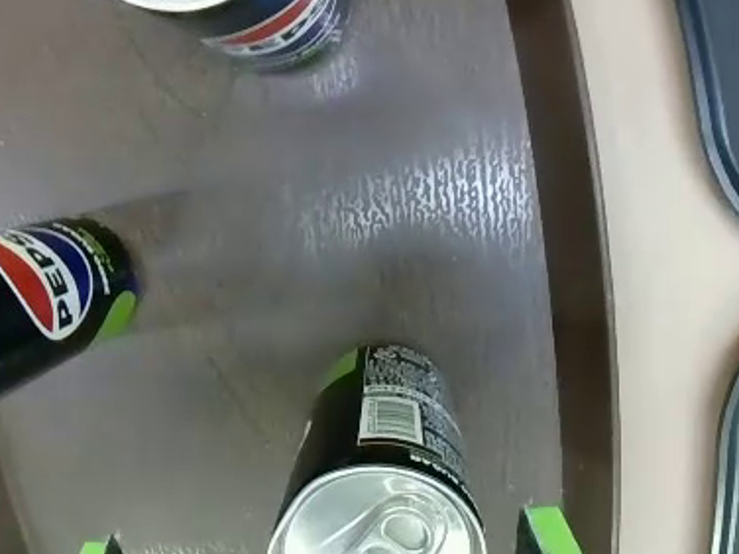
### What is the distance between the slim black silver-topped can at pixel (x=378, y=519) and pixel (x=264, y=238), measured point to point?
0.137 metres

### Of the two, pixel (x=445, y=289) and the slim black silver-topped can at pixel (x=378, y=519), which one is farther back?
pixel (x=445, y=289)

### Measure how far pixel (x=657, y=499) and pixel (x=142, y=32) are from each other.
0.283 metres

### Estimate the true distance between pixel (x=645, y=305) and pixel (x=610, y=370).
0.034 metres

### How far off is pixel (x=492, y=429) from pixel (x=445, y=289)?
0.059 metres

